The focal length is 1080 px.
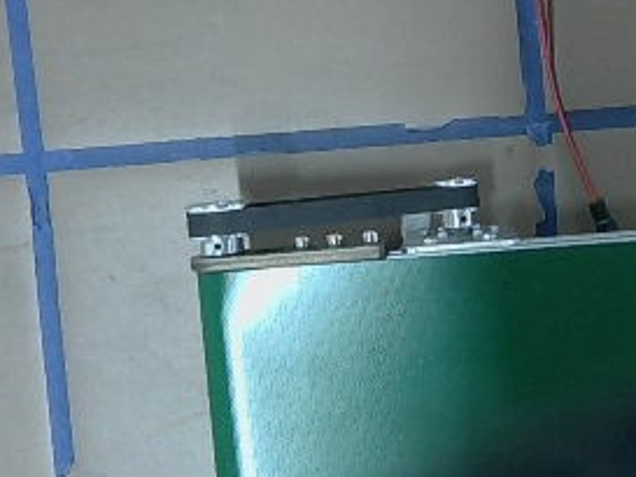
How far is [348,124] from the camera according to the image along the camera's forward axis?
506 millimetres

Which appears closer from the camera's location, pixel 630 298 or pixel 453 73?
pixel 630 298

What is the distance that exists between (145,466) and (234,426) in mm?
97

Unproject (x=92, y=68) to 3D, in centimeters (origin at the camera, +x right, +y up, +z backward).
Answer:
(-10.6, 8.0, -51.5)

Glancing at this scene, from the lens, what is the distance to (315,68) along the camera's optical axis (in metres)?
0.504

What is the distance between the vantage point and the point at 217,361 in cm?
45.5

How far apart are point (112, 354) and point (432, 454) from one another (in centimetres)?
17.0

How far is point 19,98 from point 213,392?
0.173m

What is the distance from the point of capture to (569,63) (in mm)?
491

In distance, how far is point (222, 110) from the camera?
20.12 inches

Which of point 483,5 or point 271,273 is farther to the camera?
point 483,5

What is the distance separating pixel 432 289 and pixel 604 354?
0.247 feet

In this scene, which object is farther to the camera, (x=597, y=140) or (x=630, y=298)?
(x=597, y=140)

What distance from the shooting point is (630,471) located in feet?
0.528

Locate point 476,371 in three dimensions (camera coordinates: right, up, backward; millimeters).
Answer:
(65, -55, -444)

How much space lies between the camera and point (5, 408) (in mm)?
541

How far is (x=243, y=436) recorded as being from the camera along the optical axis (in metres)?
0.458

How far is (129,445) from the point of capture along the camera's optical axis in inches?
21.13

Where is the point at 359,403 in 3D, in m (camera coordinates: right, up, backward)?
(0.018, -0.068, -0.451)

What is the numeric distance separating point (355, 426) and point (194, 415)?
0.356 ft

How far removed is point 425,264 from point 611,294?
0.077 m

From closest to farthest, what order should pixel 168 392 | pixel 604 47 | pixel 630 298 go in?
pixel 630 298 < pixel 604 47 < pixel 168 392

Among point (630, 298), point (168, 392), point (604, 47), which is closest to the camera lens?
point (630, 298)
